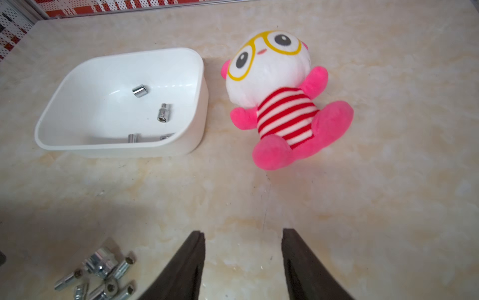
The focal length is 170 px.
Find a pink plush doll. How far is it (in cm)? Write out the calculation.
Pixel: (273, 83)
Edge pixels: (243, 46), (315, 153)
Span in pixels = √((315 − 243)² + (153 − 46)²) = 129 px
Actual span ≈ 16.4 cm
Distance from the camera = focal length × actual span / span in pixels = 170 × 16.4 / 129 = 21.6 cm
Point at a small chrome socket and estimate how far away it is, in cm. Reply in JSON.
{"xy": [75, 275], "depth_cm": 21.3}
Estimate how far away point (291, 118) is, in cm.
19.6
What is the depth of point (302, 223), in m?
0.210
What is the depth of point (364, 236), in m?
0.196
